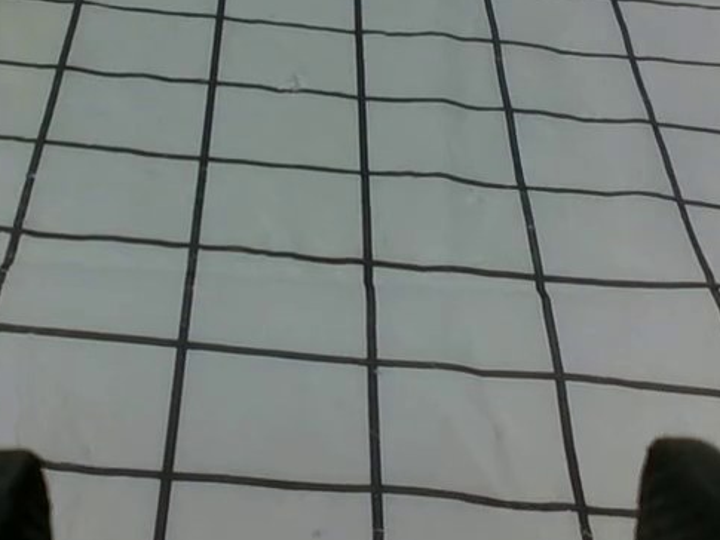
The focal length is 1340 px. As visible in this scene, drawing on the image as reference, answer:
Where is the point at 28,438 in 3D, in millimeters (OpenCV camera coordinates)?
(-75, 38, 307)

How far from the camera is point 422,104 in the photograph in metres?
0.428

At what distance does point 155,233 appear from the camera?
1.192ft

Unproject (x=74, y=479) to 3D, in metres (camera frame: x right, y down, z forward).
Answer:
(-0.063, 0.047, 0.301)

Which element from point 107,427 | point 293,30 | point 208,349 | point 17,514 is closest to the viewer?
point 17,514

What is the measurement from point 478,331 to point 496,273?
25 mm

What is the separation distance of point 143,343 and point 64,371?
21mm

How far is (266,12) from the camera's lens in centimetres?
45.6

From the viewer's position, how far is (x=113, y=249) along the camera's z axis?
14.05 inches

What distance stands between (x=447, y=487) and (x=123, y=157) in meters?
0.141

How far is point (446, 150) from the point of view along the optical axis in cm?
41.0

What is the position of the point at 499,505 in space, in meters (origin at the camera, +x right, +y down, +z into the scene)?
(0.032, 0.053, 0.312)

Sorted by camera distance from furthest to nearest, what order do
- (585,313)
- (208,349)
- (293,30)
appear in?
(293,30) → (585,313) → (208,349)

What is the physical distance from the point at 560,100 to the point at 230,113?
0.110m

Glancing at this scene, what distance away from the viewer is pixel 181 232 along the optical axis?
36.6 cm

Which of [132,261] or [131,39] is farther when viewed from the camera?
[131,39]

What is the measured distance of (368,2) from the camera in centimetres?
47.0

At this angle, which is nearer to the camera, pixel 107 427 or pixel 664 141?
pixel 107 427

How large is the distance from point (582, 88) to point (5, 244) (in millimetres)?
200

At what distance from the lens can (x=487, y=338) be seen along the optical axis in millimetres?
352

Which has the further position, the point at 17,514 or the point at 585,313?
the point at 585,313

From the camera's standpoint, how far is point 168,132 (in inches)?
15.67

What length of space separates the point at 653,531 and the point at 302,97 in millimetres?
320
